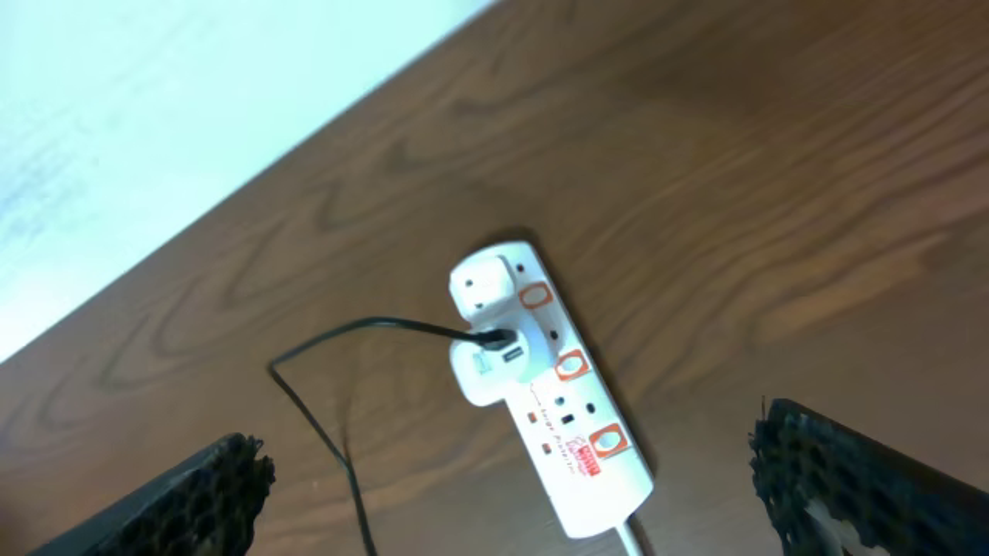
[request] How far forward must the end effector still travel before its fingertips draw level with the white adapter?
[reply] about 8.6 inches
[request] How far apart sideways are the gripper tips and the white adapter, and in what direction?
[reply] 1.4 inches to the right
